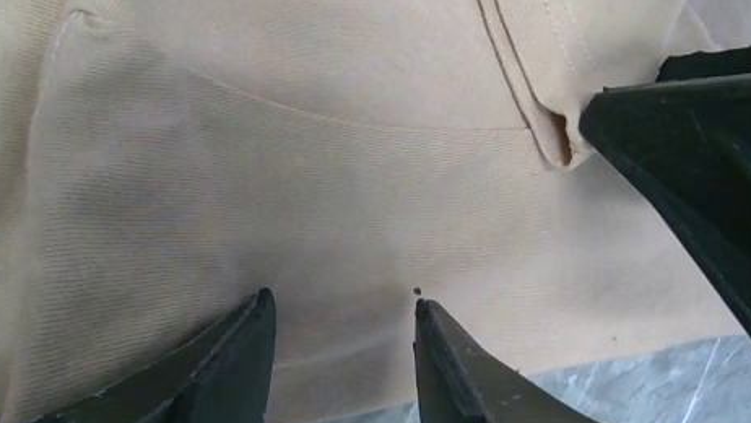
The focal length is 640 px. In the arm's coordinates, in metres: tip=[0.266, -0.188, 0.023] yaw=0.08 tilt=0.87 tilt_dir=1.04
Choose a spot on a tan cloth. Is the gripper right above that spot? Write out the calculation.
Tan cloth: pixel (327, 56)
Where the gripper would land: (316, 297)
Error right in the picture ~ 0.003 m
Error up in the picture ~ 0.058 m
Picture right, in the arm's axes = (cos(yaw), sin(yaw)) = (cos(0.08), sin(0.08)) = (0.997, 0.080)
Picture up, in the arm's axes = (-sin(yaw), cos(yaw)) = (-0.080, 0.997)
Move = error right * picture right + error up * picture up = 0.003 * (0.997, 0.080) + 0.058 * (-0.080, 0.997) = (-0.002, 0.058) m
Target = tip + move = (0.266, -0.188) + (-0.002, 0.058) = (0.264, -0.130) m
Distance to move = sqrt((-0.002)**2 + 0.058**2) = 0.058 m
Lined up (within 0.02 m)? 0.058 >= 0.02, so no
